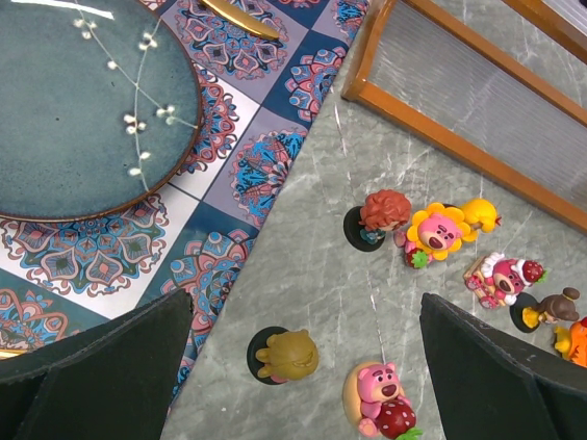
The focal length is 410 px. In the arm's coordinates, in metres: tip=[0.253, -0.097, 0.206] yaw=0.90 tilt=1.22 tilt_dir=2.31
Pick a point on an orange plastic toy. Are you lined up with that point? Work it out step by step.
Orange plastic toy: at (580, 347)
Where the gripper would land if it went straight down: (213, 341)
Gap right in the picture ≈ 0.388 m
Gap up in the picture ≈ 0.008 m
Picture right, in the arm's axes = (cos(yaw), sin(yaw)) = (cos(0.90), sin(0.90)) = (0.622, 0.783)
Picture up, in the arm's axes = (-sin(yaw), cos(yaw)) = (-0.783, 0.622)
Move = gap right × picture right + gap up × picture up = 0.388 × (0.622, 0.783) + 0.008 × (-0.783, 0.622) = (0.235, 0.309) m
Target = tip + move = (0.253, -0.097) + (0.235, 0.309) = (0.488, 0.212) m
Distance to move = √(0.235² + 0.309²) = 0.388 m
Lined up (within 0.02 m)? 0.388 ≥ 0.02, so no
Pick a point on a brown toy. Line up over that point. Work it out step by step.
Brown toy: at (282, 356)
Where the gripper would land if it went straight down: (213, 341)
Gap right in the picture ≈ 0.041 m
Gap up in the picture ≈ -0.012 m
Picture right, in the arm's axes = (cos(yaw), sin(yaw)) = (cos(0.90), sin(0.90)) = (0.622, 0.783)
Picture up, in the arm's axes = (-sin(yaw), cos(yaw)) = (-0.783, 0.622)
Move = gap right × picture right + gap up × picture up = 0.041 × (0.622, 0.783) + (-0.012) × (-0.783, 0.622) = (0.035, 0.025) m
Target = tip + move = (0.253, -0.097) + (0.035, 0.025) = (0.288, -0.072) m
Distance to move = √(0.035² + 0.025²) = 0.043 m
Lined up already (within 0.02 m)? 0.043 ≥ 0.02, so no
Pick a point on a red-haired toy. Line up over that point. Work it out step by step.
Red-haired toy: at (383, 213)
Where the gripper would land if it went straight down: (213, 341)
Gap right in the picture ≈ 0.125 m
Gap up in the picture ≈ 0.111 m
Picture right, in the arm's axes = (cos(yaw), sin(yaw)) = (cos(0.90), sin(0.90)) = (0.622, 0.783)
Picture up, in the arm's axes = (-sin(yaw), cos(yaw)) = (-0.783, 0.622)
Move = gap right × picture right + gap up × picture up = 0.125 × (0.622, 0.783) + 0.111 × (-0.783, 0.622) = (-0.009, 0.167) m
Target = tip + move = (0.253, -0.097) + (-0.009, 0.167) = (0.244, 0.070) m
Distance to move = √((-0.009)² + 0.167²) = 0.167 m
Lined up already (within 0.02 m)? 0.167 ≥ 0.02, so no
